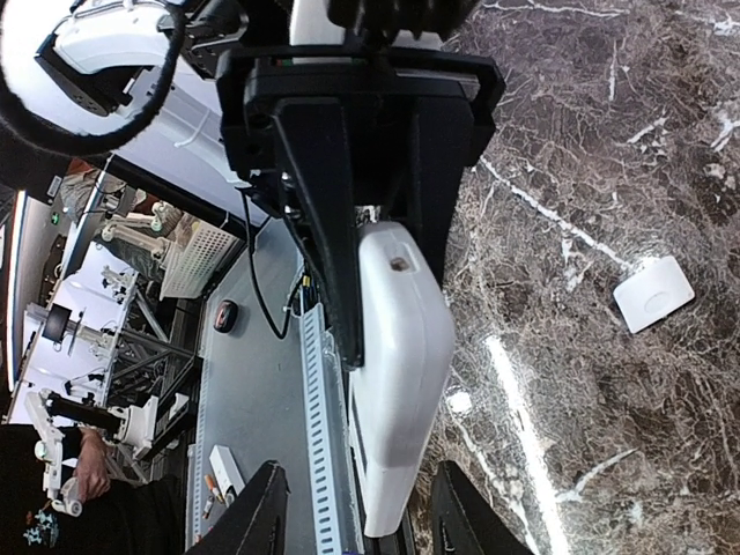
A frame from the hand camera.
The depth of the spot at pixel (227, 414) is 61.1 cm.
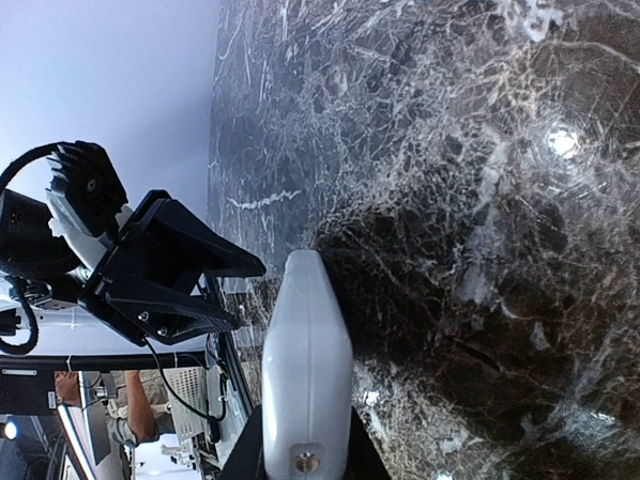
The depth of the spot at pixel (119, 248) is 21.1 cm.
